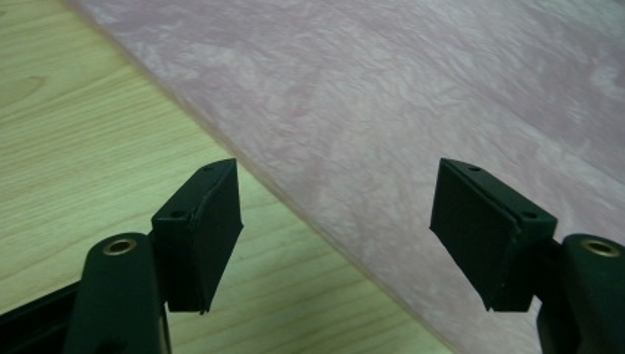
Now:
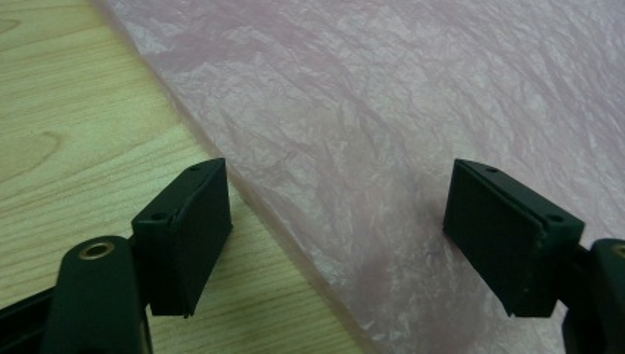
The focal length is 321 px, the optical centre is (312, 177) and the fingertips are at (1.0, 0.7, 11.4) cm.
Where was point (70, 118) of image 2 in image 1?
[48, 67]
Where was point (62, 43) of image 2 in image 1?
[39, 23]
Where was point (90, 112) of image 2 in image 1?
[64, 62]
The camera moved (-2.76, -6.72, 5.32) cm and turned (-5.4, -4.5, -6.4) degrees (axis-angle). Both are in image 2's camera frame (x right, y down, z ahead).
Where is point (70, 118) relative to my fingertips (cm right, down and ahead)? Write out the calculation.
Same point in image 1: (48, 67)
Lens distortion: small
Without the rotation = (48, 67) rotated by (5.4, 4.5, 6.4) degrees = (93, 12)
Disparity in y = 12 - 118 = -106 px
Pixels from centre = 12 - 177 = -165 px
Depth = (focal length × move down - pixels from centre × move ahead) / disparity = (321 × (-6.72) - (-165) × 5.32) / (-106) = (-2157.12 - (-877.8)) / (-106) = -1279.32 / (-106) = 12.1 cm
Right of the camera ≈ -9.3 cm
Down from the camera ≈ -2.2 cm
From the fingertips = (right, down, depth) - fingertips = (-9.3, -2.2, 12.1) - (1.0, 0.7, 11.4) = (-10.3, -2.9, 0.7) cm
Between the fingers? no
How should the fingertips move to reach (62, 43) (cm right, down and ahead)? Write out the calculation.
Same point in image 1: (39, 23)
Lens distortion: small
Without the rotation = (39, 23) rotated by (5.4, 4.5, 6.4) degrees = (87, -34)
Disparity in y = -34 - 43 = -77 px
Pixels from centre = -34 - 177 = -211 px
Depth = (focal length × move down - pixels from centre × move ahead) / disparity = (321 × (-6.72) - (-211) × 5.32) / (-77) = (-2157.12 - (-1122.52)) / (-77) = -1034.6 / (-77) = 13.4 cm
Right of the camera = (x - centre x) × depth / focal length = (62 - 312) × 13.4 / 321 = -10.4 cm
Down from the camera = (y - centre y) × depth / focal length = (43 - 177) × 13.4 / 321 = -5.6 cm
From the fingertips = (right, down, depth) - fingertips = (-10.4, -5.6, 13.4) - (1.0, 0.7, 11.4) = (-11.4, -6.3, 2.0) cm
Between the fingers? no
